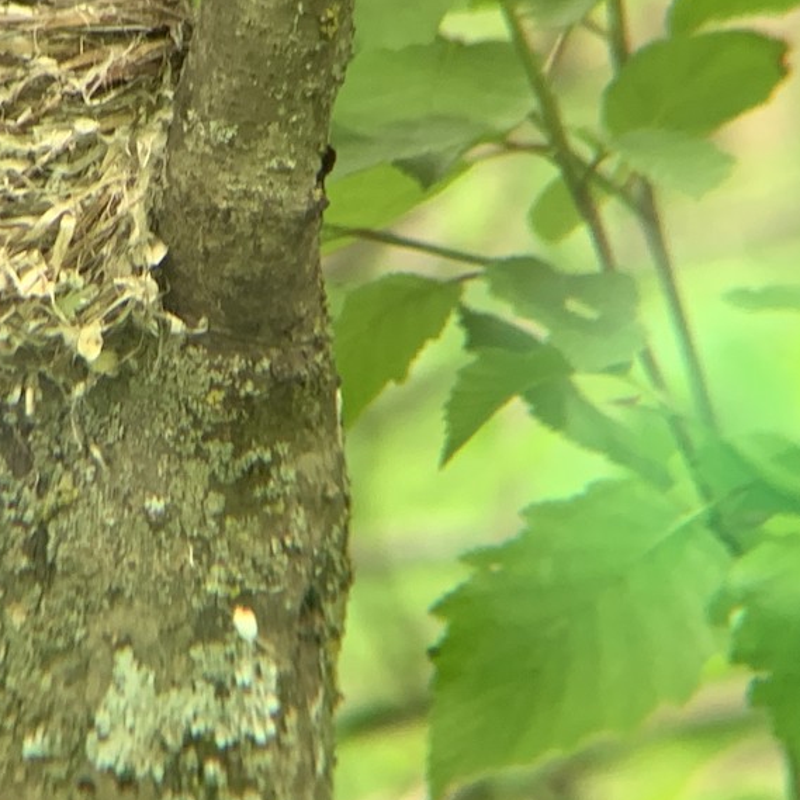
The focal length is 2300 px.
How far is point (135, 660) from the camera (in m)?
0.686
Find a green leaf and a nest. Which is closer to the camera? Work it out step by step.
Green leaf: at (571, 629), depth ≈ 72.9 cm
Nest: at (42, 169), depth ≈ 82.4 cm
Comparison: 72.9 < 82.4
Closer: green leaf
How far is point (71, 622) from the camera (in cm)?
69.2
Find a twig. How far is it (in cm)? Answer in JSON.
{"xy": [409, 245], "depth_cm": 76.5}
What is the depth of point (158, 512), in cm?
69.4
